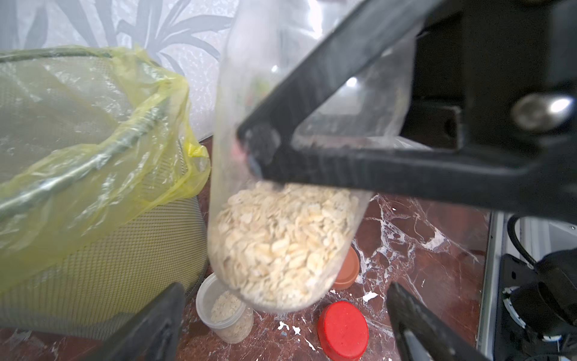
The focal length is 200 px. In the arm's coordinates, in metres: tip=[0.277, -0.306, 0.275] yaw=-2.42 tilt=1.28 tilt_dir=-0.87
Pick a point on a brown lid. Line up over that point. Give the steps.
Brown lid: at (347, 275)
Spot straight below the gripper: (287, 294)
Error right in the picture ≈ 0.118 m
Error up in the picture ≈ 0.111 m
Picture right, in the arm's axes = (cos(yaw), sin(yaw)) = (cos(-2.42), sin(-2.42)) = (-0.751, -0.661)
Picture up, in the arm's axes = (-sin(yaw), cos(yaw)) = (0.661, -0.751)
Move = error right × picture right + error up × picture up = 0.118 × (-0.751, -0.661) + 0.111 × (0.661, -0.751) = (-0.015, -0.161) m
New position = tip + move = (0.277, -0.306) + (-0.015, -0.161) = (0.262, -0.467) m
Distance to move = √((-0.015)² + (-0.161)²) = 0.162 m
Lined up before moving (within 0.02 m)? 0.162 ≥ 0.02, so no
